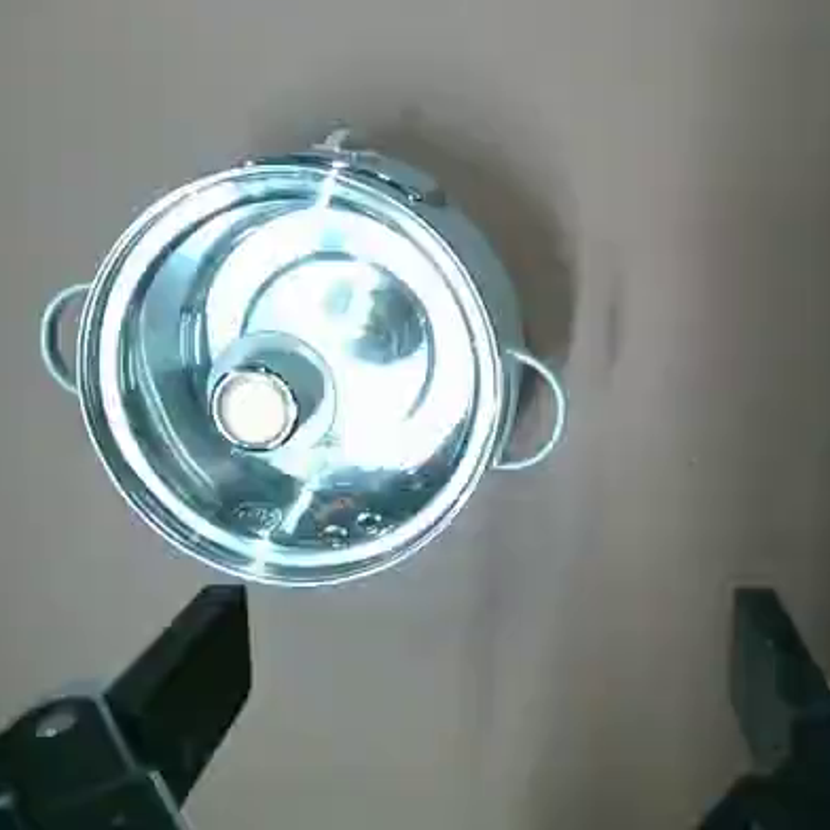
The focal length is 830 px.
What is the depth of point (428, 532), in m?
0.482
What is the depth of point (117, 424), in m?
0.483
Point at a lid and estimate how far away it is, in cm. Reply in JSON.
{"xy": [293, 365], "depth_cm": 42.9}
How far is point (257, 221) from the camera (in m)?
0.506
